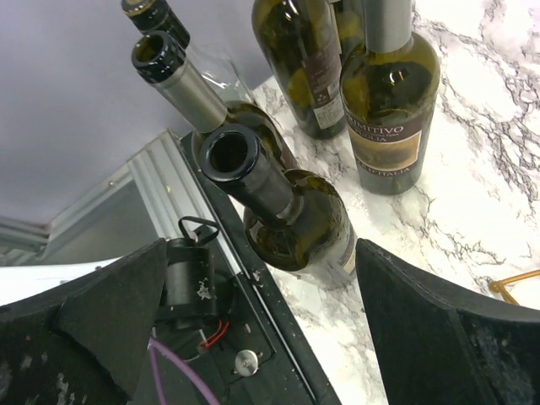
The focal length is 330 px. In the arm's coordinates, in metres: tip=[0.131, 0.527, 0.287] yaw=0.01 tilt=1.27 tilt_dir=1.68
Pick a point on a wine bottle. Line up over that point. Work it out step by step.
Wine bottle: pixel (295, 33)
Going straight down, the gripper lands at: (339, 303)
Offset right in the picture ≈ 0.006 m, after correcting for the viewing angle (in raw pixels, the point is left of the landing spot)
Offset up in the picture ≈ 0.212 m
Picture right, in the arm's axes = (cos(yaw), sin(yaw)) = (cos(0.01), sin(0.01)) = (1.000, 0.010)
Picture up, in the arm's axes = (-sin(yaw), cos(yaw)) = (-0.010, 1.000)
Move = offset right × picture right + offset up × picture up = 0.006 × (1.000, 0.010) + 0.212 × (-0.010, 1.000) = (0.004, 0.212) m
Target = tip + move = (0.131, 0.527) + (0.004, 0.212) = (0.135, 0.739) m
Length of the move = √(0.004² + 0.212²) = 0.212 m
Lined up already (within 0.02 m)? 0.212 ≥ 0.02, so no
